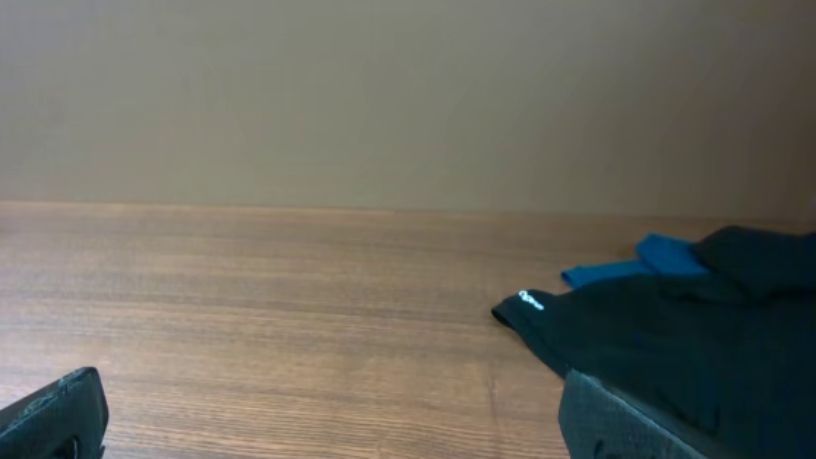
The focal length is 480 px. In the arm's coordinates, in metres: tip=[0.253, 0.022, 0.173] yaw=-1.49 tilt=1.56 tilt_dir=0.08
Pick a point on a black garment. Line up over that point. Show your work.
Black garment: at (701, 339)
Where the gripper would land: below the image
Gap right in the image ≈ 0.276 m
Gap up in the image ≈ 0.223 m
Image right, in the arm's axes = (cos(yaw), sin(yaw)) = (cos(-1.49), sin(-1.49)) = (0.081, -0.997)
Image up, in the arm's axes = (-sin(yaw), cos(yaw)) = (0.997, 0.081)
Move = gap right × image right + gap up × image up = 0.276 × (0.081, -0.997) + 0.223 × (0.997, 0.081) = (0.245, -0.257) m
New position = tip + move = (0.253, 0.022) + (0.245, -0.257) = (0.498, -0.235) m
Length of the move = √(0.245² + (-0.257)²) = 0.355 m
Lined up already (within 0.02 m)? 0.355 ≥ 0.02, so no
